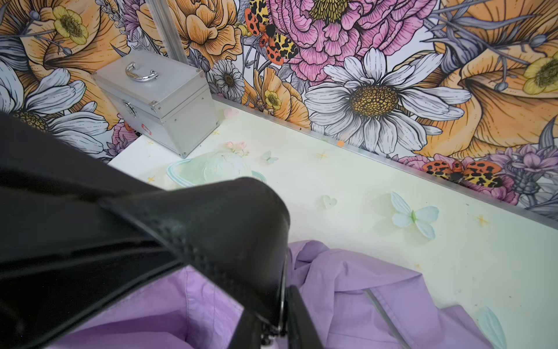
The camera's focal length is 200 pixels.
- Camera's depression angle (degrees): 54
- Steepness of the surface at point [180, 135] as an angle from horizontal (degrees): 89
